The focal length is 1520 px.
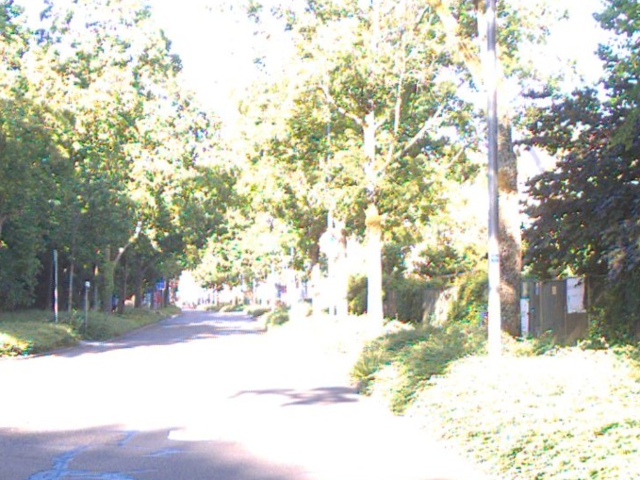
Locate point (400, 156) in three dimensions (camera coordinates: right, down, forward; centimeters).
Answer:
(219, -219, 4232)

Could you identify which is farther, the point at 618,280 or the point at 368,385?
the point at 618,280

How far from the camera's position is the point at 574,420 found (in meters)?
11.0

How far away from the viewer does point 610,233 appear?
2967 centimetres

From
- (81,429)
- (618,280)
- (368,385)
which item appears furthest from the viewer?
(618,280)

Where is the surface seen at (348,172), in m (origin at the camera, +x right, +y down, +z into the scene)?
(0.74, -1.74, 41.37)

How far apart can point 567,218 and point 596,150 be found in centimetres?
204

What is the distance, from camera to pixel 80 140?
168ft

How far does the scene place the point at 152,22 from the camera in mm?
47206

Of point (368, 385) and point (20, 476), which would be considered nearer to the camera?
point (20, 476)

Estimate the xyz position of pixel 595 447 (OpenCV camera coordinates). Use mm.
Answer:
(1810, 1305, 10120)

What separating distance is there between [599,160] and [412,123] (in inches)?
726

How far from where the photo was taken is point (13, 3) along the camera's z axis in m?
50.0

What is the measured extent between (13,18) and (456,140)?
17664 mm

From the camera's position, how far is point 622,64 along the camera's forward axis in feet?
94.3

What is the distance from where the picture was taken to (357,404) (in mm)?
21340

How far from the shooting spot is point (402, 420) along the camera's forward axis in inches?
733

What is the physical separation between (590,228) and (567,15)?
1117 centimetres

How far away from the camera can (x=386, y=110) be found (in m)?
41.8

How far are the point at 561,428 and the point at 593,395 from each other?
0.38 metres

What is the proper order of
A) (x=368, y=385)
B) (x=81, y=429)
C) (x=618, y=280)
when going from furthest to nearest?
(x=618, y=280), (x=368, y=385), (x=81, y=429)

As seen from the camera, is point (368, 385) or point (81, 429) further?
point (368, 385)

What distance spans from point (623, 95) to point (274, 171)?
2873 centimetres
